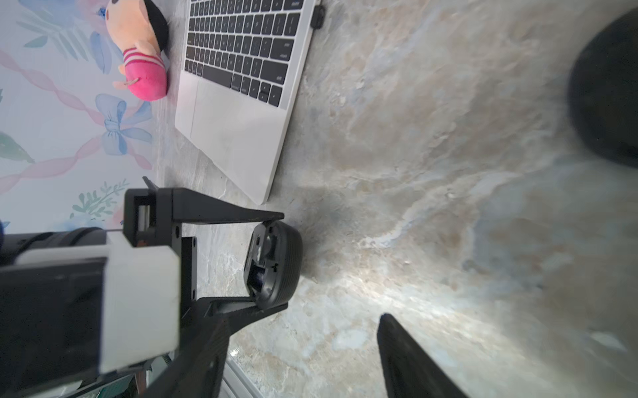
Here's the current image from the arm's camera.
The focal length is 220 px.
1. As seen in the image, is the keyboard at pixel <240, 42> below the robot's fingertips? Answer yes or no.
No
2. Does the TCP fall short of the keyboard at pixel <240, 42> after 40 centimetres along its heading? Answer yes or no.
No
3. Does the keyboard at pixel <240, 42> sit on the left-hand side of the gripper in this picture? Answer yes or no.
Yes
